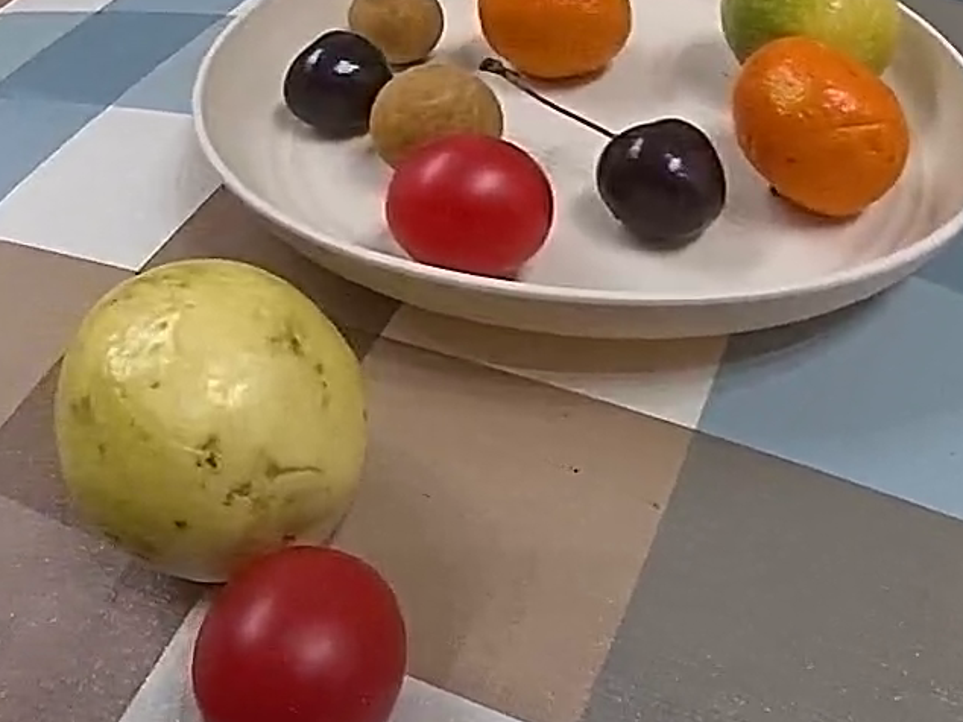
If the red tomato at pixel (304, 652) slid into the orange at pixel (819, 123), which way would the orange at pixel (819, 123) get knocked from the camera's view, right or left? Right
Suppose the photo is turned upside down. Does the large yellow-green fruit at pixel (211, 405) end up nearer the bottom than the red tomato at pixel (304, 652)? Yes
So that the arms' paths don't cross, which object should the right-hand arm in the image handle, the red tomato at pixel (304, 652) or the orange at pixel (819, 123)? The orange
